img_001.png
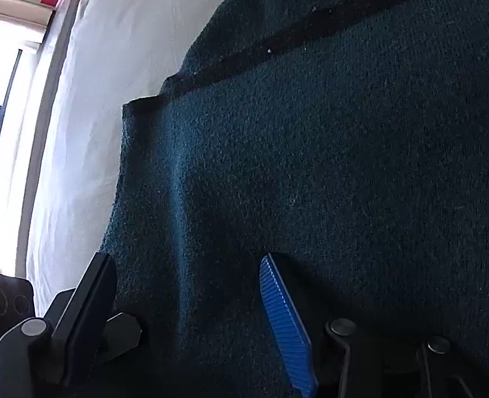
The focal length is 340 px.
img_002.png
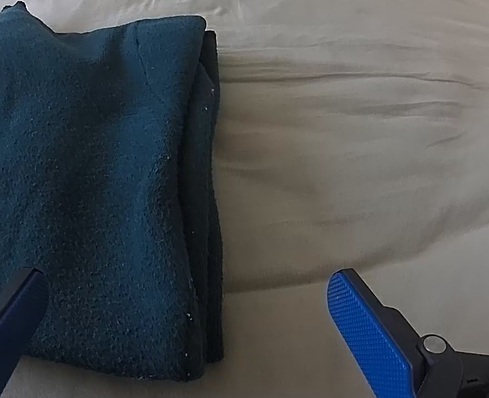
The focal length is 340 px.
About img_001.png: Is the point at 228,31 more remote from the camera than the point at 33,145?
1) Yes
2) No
2) No
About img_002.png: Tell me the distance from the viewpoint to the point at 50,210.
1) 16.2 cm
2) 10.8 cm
1) 16.2 cm
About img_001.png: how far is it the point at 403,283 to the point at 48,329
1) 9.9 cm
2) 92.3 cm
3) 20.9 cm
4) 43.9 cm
1) 9.9 cm
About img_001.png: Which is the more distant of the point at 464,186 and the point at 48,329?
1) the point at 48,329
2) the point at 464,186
2) the point at 464,186
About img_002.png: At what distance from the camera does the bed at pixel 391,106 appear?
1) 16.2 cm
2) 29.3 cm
2) 29.3 cm
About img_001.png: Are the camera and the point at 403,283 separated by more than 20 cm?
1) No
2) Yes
1) No
